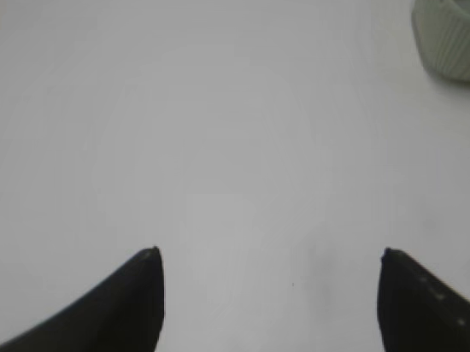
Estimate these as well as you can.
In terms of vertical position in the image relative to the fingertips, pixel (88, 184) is further up.
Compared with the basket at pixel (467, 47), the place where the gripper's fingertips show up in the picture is lower.
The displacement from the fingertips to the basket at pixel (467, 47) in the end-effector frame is 8 inches to the right, 1 inch up and 13 inches forward.
